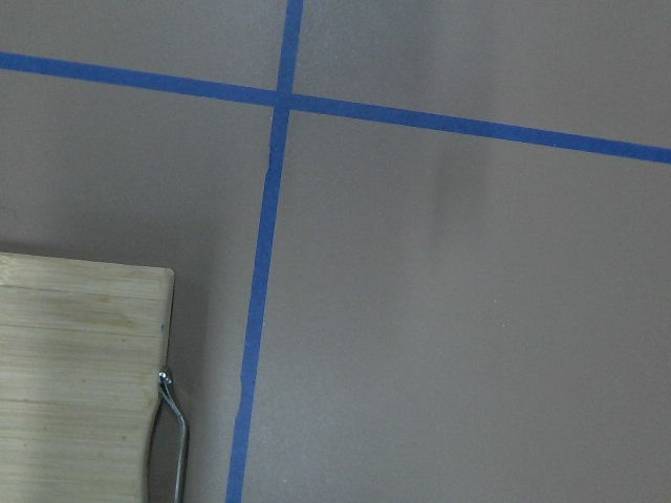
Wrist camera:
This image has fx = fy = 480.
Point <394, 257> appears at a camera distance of 32.3 centimetres.
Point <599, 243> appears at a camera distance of 33.5 centimetres.
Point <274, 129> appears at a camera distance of 31.4 centimetres.
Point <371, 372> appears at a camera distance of 32.3 centimetres.
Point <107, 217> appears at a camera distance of 30.6 centimetres.
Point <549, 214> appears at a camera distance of 33.1 centimetres.
